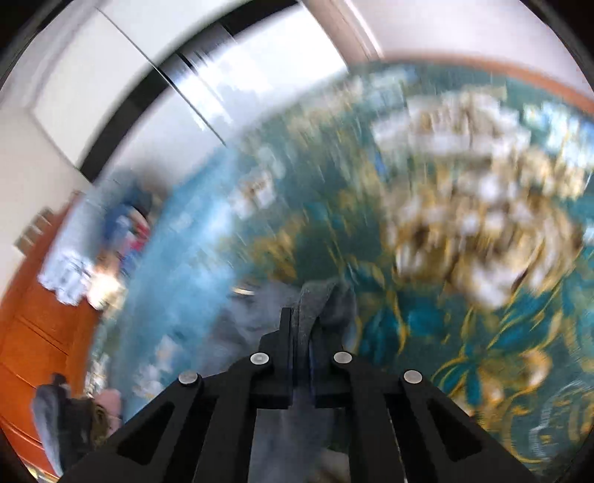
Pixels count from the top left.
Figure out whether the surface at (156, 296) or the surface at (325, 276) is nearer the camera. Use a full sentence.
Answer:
Looking at the surface at (325, 276) and the surface at (156, 296), what sits nearer the lens is the surface at (325, 276).
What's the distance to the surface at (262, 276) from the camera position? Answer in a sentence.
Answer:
The camera's distance to the surface at (262, 276) comes out to 0.312 m.
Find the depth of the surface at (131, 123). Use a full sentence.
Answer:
Relative to the camera, the surface at (131, 123) sits at a depth of 1.086 m.
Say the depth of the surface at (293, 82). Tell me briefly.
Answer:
The surface at (293, 82) is at a depth of 1.197 m.
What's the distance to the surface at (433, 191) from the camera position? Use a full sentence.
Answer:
In this image, the depth of the surface at (433, 191) is roughly 0.224 m.
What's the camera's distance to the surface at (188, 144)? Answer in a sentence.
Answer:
The camera's distance to the surface at (188, 144) comes out to 1.329 m.
